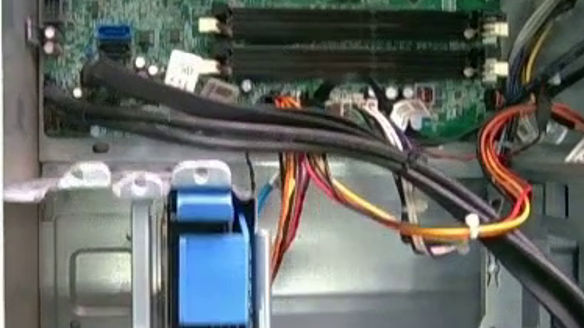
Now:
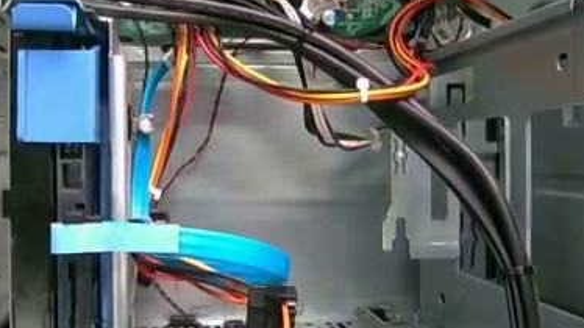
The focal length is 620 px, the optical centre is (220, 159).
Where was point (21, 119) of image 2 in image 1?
[182, 304]
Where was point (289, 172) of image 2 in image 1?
[371, 265]
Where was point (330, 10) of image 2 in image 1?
[419, 116]
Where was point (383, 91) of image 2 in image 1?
[492, 226]
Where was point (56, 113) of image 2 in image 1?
[214, 297]
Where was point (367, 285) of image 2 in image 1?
out of view
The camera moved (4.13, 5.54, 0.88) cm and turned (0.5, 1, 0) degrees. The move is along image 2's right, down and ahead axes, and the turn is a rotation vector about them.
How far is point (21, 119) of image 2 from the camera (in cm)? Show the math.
In image 1: (182, 304)
Lens distortion: small
Without the rotation = (182, 304) rotated by (-0.5, -1, 0) degrees = (171, 310)
Parallax in y = 310 − 119 = 191 px
Pixels from centre = 310 − 159 = 151 px
Depth = (focal length × move down − pixels from centre × move ahead) / parallax = (620 × 5.54 − 151 × 0.88) / 191 = (3434.8 − 132.88) / 191 = 3301.92 / 191 = 17.3 cm
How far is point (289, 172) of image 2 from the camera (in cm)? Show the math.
In image 1: (371, 265)
Lens distortion: small
Without the rotation = (371, 265) rotated by (-0.5, -1, 0) degrees = (360, 270)
Parallax in y = 270 − 172 = 98 px
Pixels from centre = 270 − 159 = 111 px
Depth = (focal length × move down − pixels from centre × move ahead) / parallax = (620 × 5.54 − 111 × 0.88) / 98 = (3434.8 − 97.68) / 98 = 3337.12 / 98 = 34.1 cm
